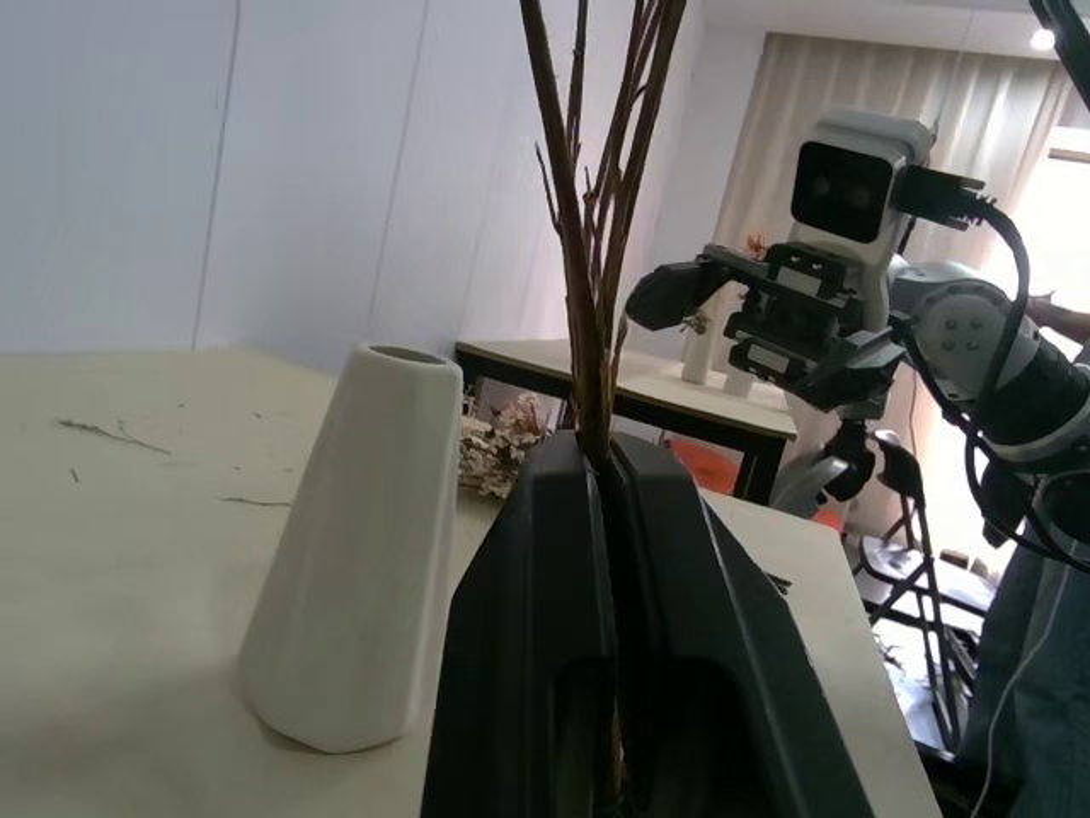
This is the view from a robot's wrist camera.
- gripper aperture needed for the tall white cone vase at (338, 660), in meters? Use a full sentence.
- From the image, the width of the tall white cone vase at (338, 660) is estimated at 0.065 m.
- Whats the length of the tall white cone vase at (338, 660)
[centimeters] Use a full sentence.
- Tip to tip, the tall white cone vase at (338, 660) measures about 15.2 cm.
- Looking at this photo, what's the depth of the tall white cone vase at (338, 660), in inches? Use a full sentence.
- The tall white cone vase at (338, 660) appears at a camera distance of 9.7 in.
